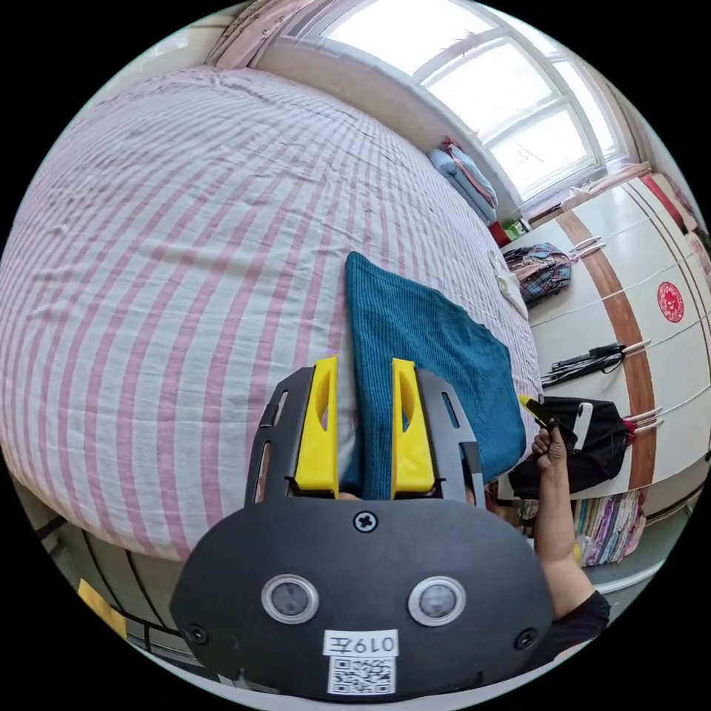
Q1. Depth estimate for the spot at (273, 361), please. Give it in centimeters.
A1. 25.7 centimeters

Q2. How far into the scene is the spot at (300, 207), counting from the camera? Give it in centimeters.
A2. 36.0 centimeters

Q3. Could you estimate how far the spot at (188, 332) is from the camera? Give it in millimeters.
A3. 200 millimeters

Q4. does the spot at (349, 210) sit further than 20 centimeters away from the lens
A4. yes

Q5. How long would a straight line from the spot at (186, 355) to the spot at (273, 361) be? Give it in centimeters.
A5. 11.1 centimeters

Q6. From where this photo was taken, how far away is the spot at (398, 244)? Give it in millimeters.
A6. 518 millimeters

